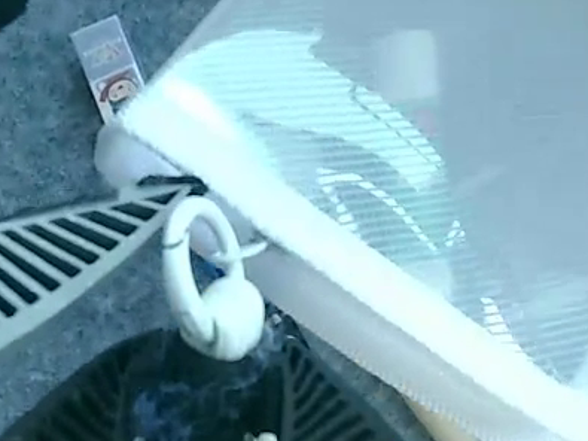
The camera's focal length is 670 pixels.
**Question:** How do the point at [229, 374] and the point at [5, 35] compare, which is closer to the camera?
**Answer:** the point at [229, 374]

**Question:** How much farther from the camera is the point at [5, 380] than the point at [8, 259]?
**Answer:** roughly 0.099m

**Question:** Estimate the distance between the camera and the point at [93, 14].
**Answer:** roughly 0.224m

**Question:** what is distance of the point at [110, 3] to the camera
**Answer:** roughly 0.225m

**Question:** How far apart are the point at [5, 35] and the point at [8, 259] in real space, point to point?
**Answer:** roughly 0.143m

**Question:** Measure the straight-line distance from the point at [5, 380] to the point at [93, 14].
**Answer:** roughly 0.124m

**Question:** need distance the point at [567, 58] to the point at [229, 374]
**Answer:** roughly 0.170m

**Question:** what is distance of the point at [567, 58] to the camera
**Answer:** roughly 0.225m

